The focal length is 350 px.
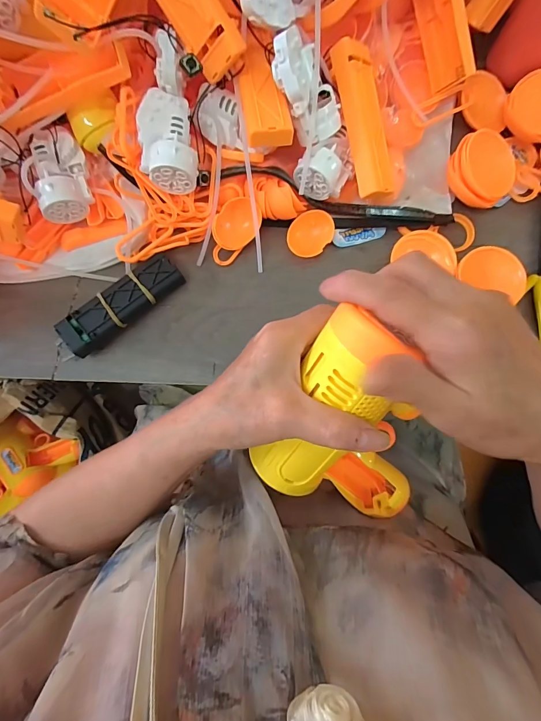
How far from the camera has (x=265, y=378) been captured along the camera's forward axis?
19.2 centimetres

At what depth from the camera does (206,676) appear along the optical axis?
0.456 ft

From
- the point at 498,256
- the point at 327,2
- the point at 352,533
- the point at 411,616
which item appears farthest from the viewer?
the point at 498,256

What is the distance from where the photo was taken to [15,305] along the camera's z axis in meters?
0.305

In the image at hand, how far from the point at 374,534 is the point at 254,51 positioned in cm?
34.8

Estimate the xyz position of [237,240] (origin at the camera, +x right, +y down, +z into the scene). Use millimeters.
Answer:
(-29, -104, 303)

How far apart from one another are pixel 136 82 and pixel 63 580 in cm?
37.7

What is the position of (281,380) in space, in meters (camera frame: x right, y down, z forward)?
(0.006, 0.011, 0.192)

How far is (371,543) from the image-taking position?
20.5 cm

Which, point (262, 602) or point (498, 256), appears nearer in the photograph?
point (262, 602)

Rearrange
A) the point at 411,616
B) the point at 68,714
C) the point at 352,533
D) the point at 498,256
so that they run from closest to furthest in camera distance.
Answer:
the point at 68,714, the point at 411,616, the point at 352,533, the point at 498,256

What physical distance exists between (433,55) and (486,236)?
158mm

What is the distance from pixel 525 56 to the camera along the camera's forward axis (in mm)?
300

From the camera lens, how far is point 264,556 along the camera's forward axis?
7.21 inches

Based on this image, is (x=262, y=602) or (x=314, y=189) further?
(x=314, y=189)

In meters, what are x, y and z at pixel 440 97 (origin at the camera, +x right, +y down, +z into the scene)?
(0.149, -0.231, 0.304)

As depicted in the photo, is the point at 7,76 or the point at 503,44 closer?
the point at 7,76

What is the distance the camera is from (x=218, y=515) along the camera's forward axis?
0.724 ft

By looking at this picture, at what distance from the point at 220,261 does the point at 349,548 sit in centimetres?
24.3

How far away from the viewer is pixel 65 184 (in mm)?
273

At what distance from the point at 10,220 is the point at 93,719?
0.302 meters

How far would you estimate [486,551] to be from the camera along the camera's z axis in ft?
1.739

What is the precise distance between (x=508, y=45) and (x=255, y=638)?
1.553 ft
